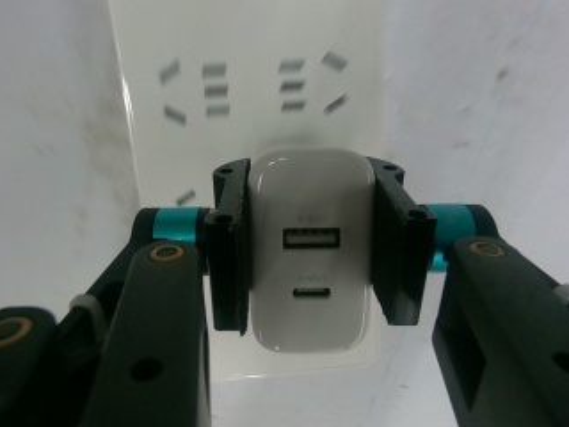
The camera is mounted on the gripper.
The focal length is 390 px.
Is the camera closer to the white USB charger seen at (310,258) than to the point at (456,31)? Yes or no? Yes
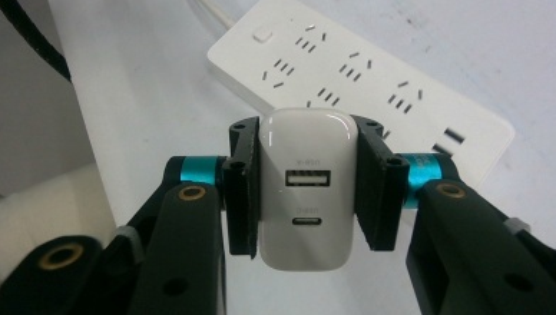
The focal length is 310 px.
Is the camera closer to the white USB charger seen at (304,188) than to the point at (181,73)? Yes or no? Yes
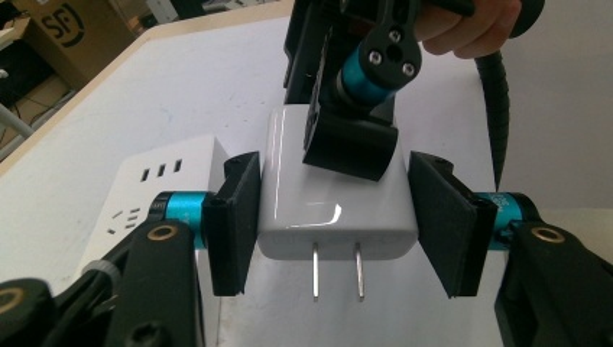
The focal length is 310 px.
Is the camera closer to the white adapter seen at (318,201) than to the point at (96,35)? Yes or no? Yes
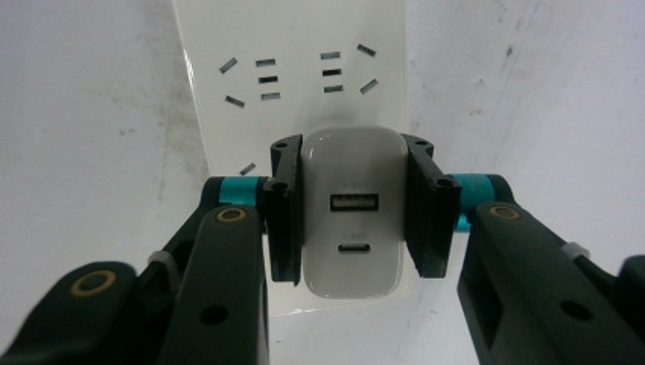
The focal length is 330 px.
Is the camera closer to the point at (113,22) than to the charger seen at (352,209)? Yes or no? No
